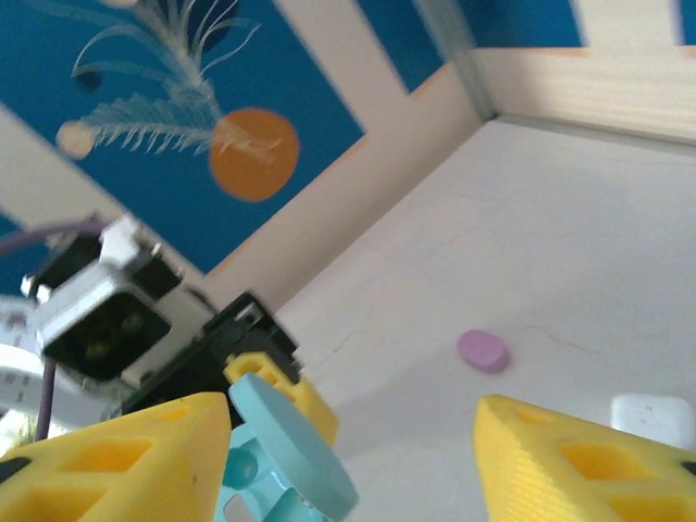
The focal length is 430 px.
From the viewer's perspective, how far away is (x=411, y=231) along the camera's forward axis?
750 mm

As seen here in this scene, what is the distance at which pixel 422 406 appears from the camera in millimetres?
513

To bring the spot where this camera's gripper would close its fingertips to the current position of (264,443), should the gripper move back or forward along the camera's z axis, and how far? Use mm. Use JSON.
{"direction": "forward", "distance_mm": 32}

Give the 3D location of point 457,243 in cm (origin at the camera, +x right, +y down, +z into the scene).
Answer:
(17.3, -2.8, 66.4)

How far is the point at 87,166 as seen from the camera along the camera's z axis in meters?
0.665

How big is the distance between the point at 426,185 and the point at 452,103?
186 millimetres

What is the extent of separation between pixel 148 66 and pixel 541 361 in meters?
0.676

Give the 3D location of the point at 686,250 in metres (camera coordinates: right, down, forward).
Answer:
(0.364, -0.011, 0.452)

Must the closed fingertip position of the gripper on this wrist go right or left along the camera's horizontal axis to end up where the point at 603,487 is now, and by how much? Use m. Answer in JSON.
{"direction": "right", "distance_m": 0.034}

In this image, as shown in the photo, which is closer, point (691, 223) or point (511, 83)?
point (691, 223)

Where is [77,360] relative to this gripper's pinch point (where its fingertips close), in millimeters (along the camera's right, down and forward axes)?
(-110, 7, 78)

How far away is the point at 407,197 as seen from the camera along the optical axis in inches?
32.67

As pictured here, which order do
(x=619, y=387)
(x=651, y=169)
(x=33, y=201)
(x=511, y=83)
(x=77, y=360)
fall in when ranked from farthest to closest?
1. (x=511, y=83)
2. (x=33, y=201)
3. (x=651, y=169)
4. (x=619, y=387)
5. (x=77, y=360)

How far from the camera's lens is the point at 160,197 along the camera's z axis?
0.722 metres

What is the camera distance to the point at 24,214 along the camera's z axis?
66.1cm

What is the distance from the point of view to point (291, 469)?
0.399 ft

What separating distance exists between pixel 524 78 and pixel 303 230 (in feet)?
1.572

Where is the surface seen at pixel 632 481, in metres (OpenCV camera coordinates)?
(0.040, 0.031, 0.059)

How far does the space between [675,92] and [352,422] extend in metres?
0.575

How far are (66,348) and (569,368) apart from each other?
447mm

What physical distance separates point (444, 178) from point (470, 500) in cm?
54.9

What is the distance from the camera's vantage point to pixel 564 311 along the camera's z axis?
1.598 ft

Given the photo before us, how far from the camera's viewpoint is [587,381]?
0.424m

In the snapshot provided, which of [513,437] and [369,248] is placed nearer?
[513,437]

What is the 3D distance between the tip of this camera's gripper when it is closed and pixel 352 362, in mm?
544

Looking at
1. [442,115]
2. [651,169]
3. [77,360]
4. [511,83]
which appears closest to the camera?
[77,360]

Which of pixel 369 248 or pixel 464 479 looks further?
pixel 369 248
